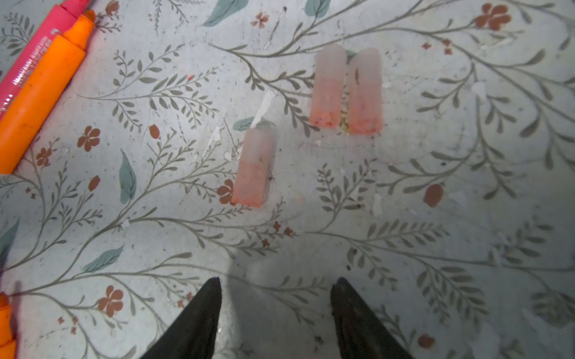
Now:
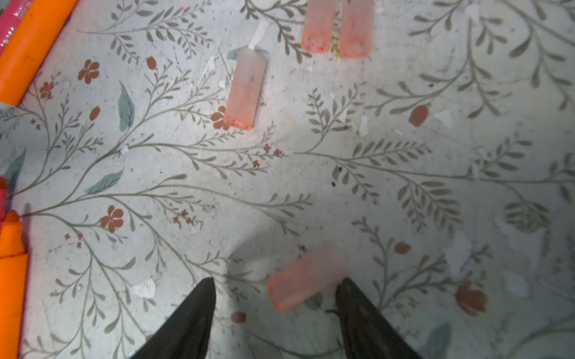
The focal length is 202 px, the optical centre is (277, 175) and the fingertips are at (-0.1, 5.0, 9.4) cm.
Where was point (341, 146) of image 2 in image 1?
[354, 226]
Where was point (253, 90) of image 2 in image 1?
[261, 170]
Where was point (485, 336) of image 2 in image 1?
out of view
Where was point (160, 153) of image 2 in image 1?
[163, 229]
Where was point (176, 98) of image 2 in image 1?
[180, 169]
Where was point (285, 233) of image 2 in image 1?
[299, 321]
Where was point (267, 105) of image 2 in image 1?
[275, 180]
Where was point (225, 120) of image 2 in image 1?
[233, 198]
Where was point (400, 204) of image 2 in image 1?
[420, 291]
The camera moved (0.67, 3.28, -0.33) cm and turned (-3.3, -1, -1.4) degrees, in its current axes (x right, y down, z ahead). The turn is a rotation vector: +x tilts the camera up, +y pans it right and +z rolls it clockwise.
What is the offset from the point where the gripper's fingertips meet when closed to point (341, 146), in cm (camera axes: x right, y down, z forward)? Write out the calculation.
Match in image 1: (354, 226)
Lens distortion: small
With the camera's turn undone = (354, 226) rotated by (3.3, 1, 1.4) degrees = (356, 216)
Parallax in y = 216 - 146 = 70 px
Pixels from centre = 216 - 175 = 41 px
Depth = (focal length · move down - pixels from centre · move ahead) / parallax = (202 · 3.28 - 41 · (-0.33)) / 70 = (662.56 - (-13.53)) / 70 = 676.09 / 70 = 9.7 cm
Right of the camera = (x - centre x) · depth / focal length = (341 - 277) · 9.7 / 202 = 3.1 cm
Down from the camera = (y - centre y) · depth / focal length = (146 - 175) · 9.7 / 202 = -1.4 cm
Offset = (right, down, depth) - fingertips = (3.1, -1.4, 9.7) - (-0.1, 5.0, 9.4) = (3.2, -6.4, 0.3) cm
Between the fingers? no
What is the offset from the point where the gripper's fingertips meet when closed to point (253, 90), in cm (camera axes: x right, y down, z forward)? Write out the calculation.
Match in image 1: (261, 170)
Lens distortion: small
With the camera's turn undone = (261, 170) rotated by (3.3, 1, 1.4) degrees = (265, 158)
Parallax in y = 158 - 90 = 68 px
Pixels from centre = 158 - 175 = -17 px
Depth = (focal length · move down - pixels from centre · move ahead) / parallax = (202 · 3.28 - (-17) · (-0.33)) / 68 = (662.56 - 5.61) / 68 = 656.95 / 68 = 9.7 cm
Right of the camera ≈ -1.2 cm
Down from the camera ≈ -3.8 cm
Offset = (right, down, depth) - fingertips = (-1.2, -3.8, 9.7) - (-0.1, 5.0, 9.4) = (-1.1, -8.8, 0.3) cm
Between the fingers? no
